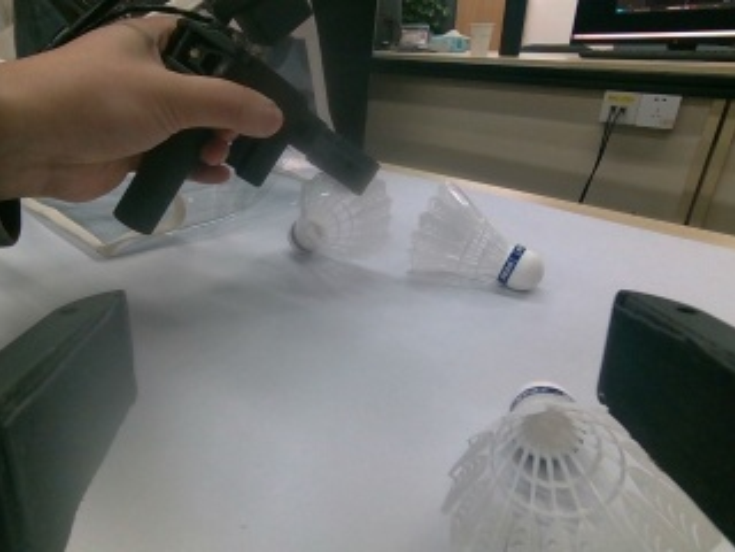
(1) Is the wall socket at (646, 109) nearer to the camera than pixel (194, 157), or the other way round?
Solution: pixel (194, 157)
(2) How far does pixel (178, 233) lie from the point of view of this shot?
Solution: Approximately 38.4 cm.
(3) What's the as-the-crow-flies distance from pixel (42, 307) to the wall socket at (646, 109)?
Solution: Close to 145.1 cm.
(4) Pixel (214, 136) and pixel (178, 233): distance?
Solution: It comes to 14.9 cm.
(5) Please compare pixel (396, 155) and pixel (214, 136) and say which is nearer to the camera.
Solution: Pretty sure it's pixel (214, 136).
